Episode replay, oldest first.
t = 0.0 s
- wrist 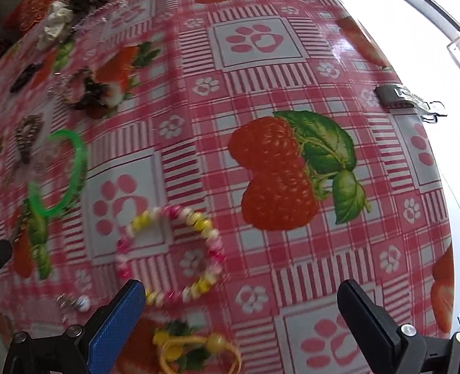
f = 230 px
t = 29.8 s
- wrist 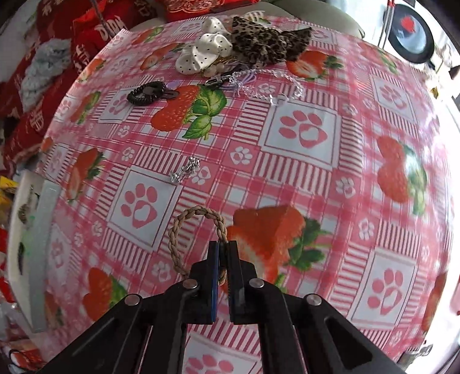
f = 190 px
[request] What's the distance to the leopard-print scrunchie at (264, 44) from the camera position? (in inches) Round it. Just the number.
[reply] 7
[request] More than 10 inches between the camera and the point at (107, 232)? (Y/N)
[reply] N
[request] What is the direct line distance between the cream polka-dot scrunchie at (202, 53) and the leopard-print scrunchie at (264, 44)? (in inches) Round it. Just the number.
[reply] 3
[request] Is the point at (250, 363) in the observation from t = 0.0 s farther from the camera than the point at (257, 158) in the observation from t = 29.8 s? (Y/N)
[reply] N
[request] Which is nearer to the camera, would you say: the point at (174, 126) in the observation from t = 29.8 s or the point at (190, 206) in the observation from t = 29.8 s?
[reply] point at (190, 206) in the observation from t = 29.8 s
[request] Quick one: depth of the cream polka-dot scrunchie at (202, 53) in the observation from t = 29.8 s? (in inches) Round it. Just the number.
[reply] 8
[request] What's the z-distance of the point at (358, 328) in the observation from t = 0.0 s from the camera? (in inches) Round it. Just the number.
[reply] 3
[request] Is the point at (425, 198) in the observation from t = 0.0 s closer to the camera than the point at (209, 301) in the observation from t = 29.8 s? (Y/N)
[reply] N
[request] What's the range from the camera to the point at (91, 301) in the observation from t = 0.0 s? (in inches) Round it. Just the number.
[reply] 5
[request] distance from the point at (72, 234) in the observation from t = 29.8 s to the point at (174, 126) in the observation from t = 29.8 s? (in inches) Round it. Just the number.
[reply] 8
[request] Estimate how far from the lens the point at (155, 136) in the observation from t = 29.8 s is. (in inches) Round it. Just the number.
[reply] 8
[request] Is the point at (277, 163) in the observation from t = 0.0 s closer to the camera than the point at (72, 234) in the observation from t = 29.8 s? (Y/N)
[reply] Y
